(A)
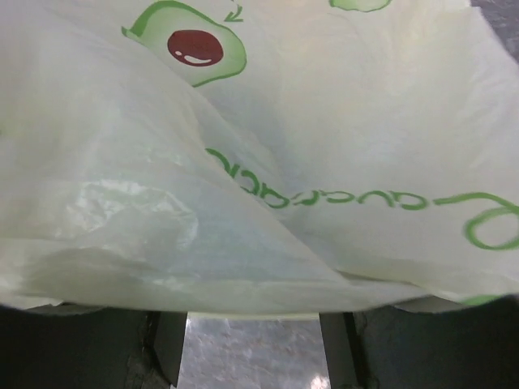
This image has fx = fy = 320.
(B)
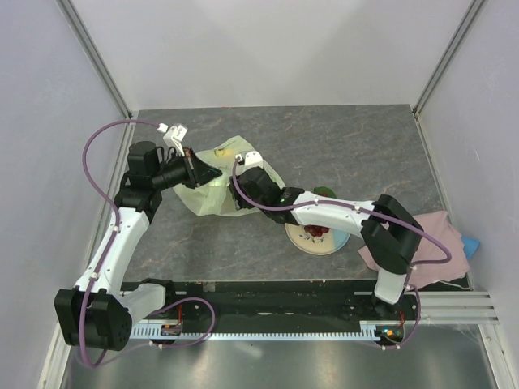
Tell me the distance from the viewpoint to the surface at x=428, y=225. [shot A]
8.4 inches.

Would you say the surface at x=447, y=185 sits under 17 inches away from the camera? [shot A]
Yes.

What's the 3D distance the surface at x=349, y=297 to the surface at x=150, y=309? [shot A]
2.2 inches.

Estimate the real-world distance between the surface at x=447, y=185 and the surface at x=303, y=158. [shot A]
3.9 inches.

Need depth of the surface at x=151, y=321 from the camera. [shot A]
3.4 inches.

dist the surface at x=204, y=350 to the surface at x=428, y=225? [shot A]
7.6 inches.

